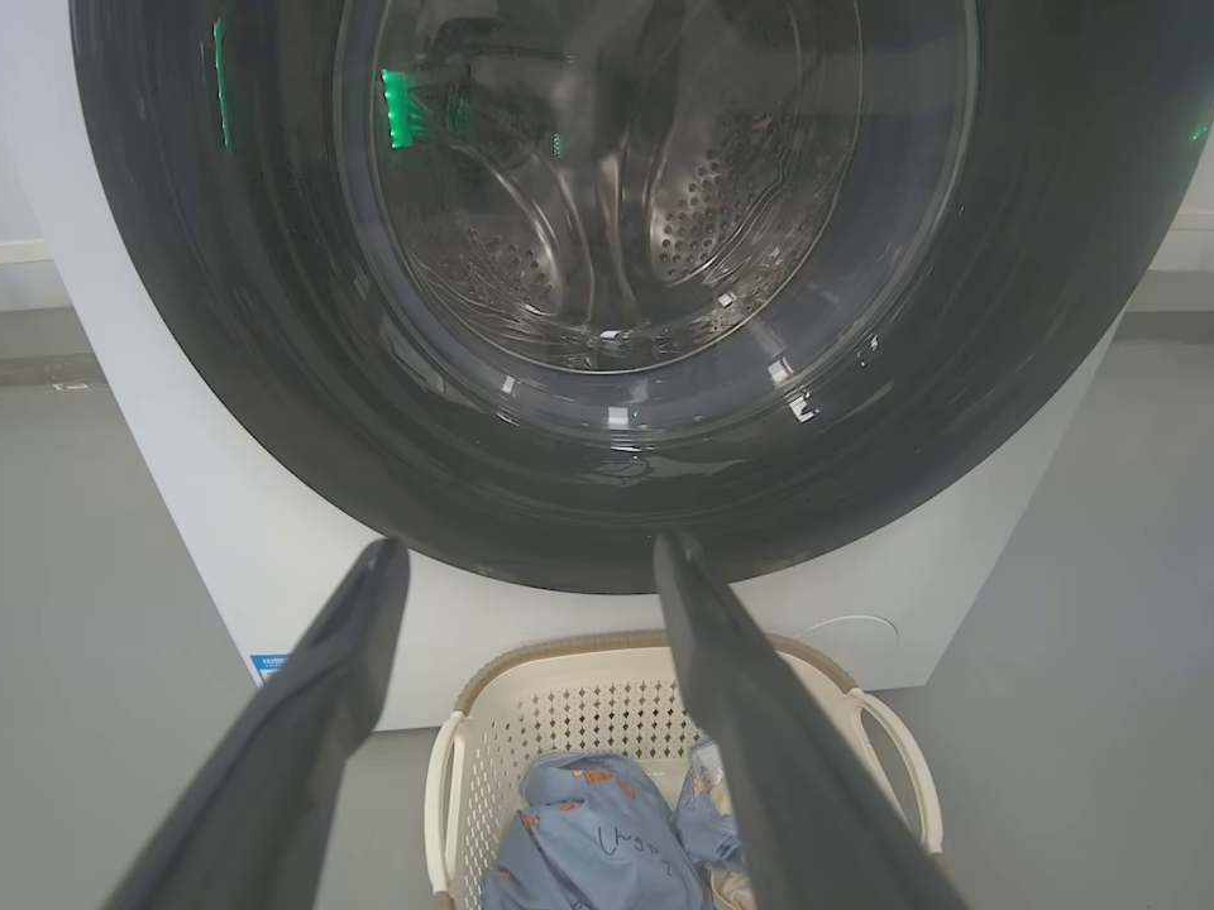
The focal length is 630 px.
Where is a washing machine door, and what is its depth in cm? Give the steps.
Pixel: (247, 403)
Edges: (151, 297), (1129, 297)
Size in pixels = 1129 − 151 = 978 px
True size ≈ 46.0 cm
Depth = focal length × true size ÷ size in pixels = 630 × 46.0 ÷ 978 = 29.6 cm
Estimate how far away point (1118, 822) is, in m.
0.46
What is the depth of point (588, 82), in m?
0.31
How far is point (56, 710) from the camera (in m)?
0.57
